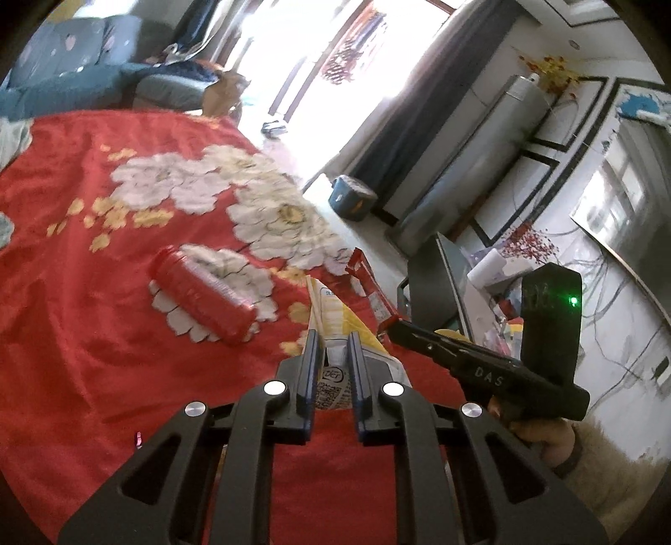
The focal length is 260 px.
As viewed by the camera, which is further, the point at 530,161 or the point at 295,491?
the point at 530,161

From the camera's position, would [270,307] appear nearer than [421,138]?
Yes

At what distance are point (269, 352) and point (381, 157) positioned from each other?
1976mm

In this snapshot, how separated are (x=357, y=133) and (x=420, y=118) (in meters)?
0.52

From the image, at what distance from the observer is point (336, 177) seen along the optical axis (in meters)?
2.00

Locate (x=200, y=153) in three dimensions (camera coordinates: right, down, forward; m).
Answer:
(-0.216, -0.197, 0.343)

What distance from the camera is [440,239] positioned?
1299 mm

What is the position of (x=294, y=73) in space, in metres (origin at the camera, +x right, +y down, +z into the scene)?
(-0.359, -1.830, 1.786)

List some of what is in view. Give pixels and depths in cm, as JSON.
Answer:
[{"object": "red cylindrical plastic bottle", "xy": [201, 294], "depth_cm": 16.9}, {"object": "crumpled yellow-and-white plastic snack bag", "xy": [336, 323], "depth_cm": 13.7}]

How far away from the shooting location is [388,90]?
1.56 meters

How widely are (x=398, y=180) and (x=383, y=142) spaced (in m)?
0.36

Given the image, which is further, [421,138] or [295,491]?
[421,138]

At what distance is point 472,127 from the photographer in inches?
59.82

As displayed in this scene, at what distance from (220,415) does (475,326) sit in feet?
2.92

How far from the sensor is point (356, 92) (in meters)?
2.28

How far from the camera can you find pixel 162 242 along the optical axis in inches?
7.93

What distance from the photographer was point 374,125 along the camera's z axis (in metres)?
1.74

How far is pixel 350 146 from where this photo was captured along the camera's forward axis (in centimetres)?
187.3
